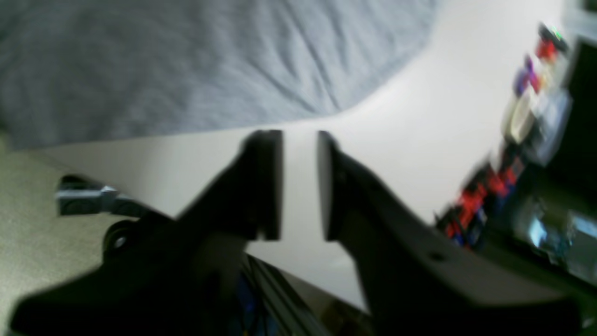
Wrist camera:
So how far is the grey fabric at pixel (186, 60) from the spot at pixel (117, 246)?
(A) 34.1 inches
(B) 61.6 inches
(A)

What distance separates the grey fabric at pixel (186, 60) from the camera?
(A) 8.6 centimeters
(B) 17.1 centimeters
(B)

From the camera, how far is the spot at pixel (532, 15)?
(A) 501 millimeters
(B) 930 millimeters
(A)

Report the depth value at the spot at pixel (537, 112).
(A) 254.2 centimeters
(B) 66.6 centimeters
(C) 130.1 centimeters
(B)

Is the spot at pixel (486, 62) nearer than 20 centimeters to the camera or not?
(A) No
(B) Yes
(A)

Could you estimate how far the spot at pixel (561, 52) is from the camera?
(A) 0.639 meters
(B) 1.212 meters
(A)

